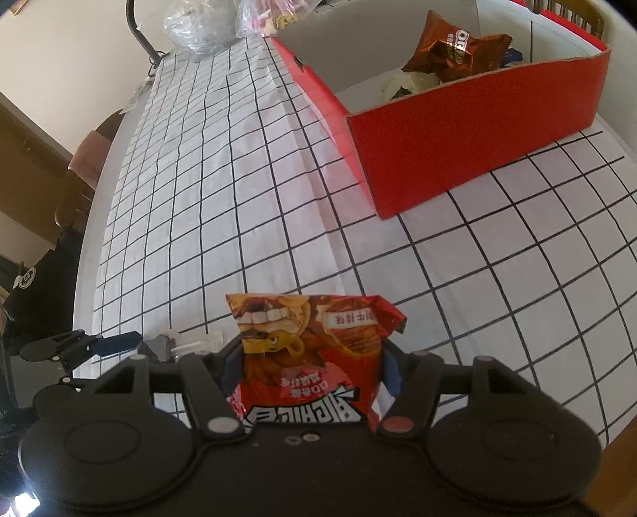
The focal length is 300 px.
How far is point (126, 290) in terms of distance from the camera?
1.057ft

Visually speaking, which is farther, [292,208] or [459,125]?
[292,208]

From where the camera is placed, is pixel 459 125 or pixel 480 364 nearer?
pixel 480 364

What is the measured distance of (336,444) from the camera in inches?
2.04

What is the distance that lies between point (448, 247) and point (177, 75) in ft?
2.666

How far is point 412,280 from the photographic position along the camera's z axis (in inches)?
8.06

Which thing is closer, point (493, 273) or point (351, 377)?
point (351, 377)

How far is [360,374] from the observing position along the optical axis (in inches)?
4.55

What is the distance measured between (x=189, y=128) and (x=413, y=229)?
1.338 ft

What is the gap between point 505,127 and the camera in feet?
0.540

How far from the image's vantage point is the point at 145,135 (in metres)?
0.505

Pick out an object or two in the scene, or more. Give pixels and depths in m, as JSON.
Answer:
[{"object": "red box", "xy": [477, 139], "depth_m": 0.172}, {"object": "brown wrapped snack", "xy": [457, 43], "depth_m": 0.176}, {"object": "wooden chair", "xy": [80, 175], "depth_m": 0.658}]

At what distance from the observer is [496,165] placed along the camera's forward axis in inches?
8.14

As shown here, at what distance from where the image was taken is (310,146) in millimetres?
297

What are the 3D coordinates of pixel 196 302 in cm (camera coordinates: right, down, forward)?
(-11.2, 3.0, 27.0)

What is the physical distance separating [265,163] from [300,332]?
0.242 metres

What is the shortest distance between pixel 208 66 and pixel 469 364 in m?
0.755

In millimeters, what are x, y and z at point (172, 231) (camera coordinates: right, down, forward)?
(-168, -47, 326)
